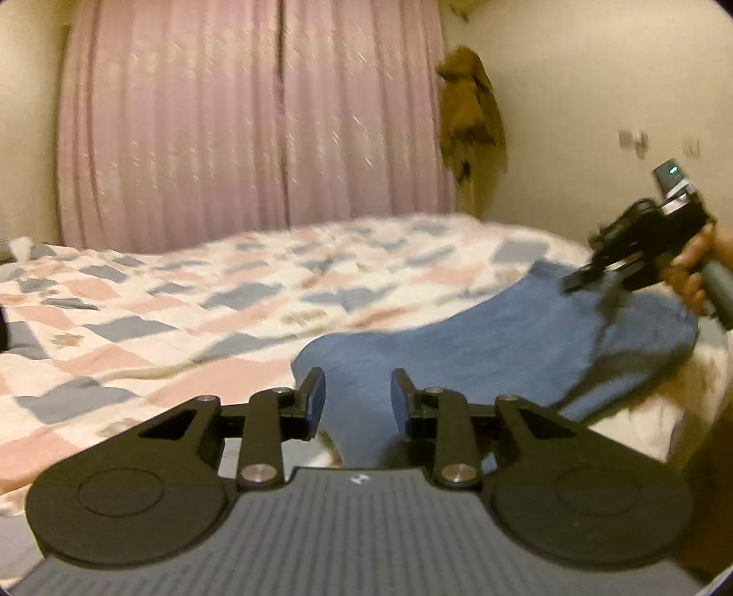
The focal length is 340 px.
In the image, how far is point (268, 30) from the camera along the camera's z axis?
5.170 feet

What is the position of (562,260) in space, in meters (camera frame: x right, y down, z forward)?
(0.538, -0.086, 0.794)

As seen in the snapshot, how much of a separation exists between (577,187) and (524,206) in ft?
1.53

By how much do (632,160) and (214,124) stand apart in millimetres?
2286

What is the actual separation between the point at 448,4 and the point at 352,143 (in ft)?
5.20

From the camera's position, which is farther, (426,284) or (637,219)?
(426,284)

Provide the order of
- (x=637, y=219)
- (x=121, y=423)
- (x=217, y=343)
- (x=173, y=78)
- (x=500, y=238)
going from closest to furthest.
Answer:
1. (x=637, y=219)
2. (x=121, y=423)
3. (x=217, y=343)
4. (x=500, y=238)
5. (x=173, y=78)

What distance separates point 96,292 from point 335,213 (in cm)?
152.4

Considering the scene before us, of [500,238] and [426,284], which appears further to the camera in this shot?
[500,238]

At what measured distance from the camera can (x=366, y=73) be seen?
1.86 m

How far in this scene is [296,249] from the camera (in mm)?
1129

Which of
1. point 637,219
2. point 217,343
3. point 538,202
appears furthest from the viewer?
point 538,202

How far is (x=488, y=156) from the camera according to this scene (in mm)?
2231

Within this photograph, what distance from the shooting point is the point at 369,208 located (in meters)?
2.12

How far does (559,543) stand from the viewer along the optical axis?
0.04 m

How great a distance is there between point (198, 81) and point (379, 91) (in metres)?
1.14

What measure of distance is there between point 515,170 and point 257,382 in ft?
7.38

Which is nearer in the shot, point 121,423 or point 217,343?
point 121,423

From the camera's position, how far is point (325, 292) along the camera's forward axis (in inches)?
27.96

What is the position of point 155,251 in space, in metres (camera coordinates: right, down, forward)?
(-1.212, -0.245, 1.762)

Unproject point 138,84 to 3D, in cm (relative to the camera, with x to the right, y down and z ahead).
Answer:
(-130.9, -123.4, 142.0)

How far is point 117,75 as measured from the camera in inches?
52.71

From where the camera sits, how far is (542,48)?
1.48 m
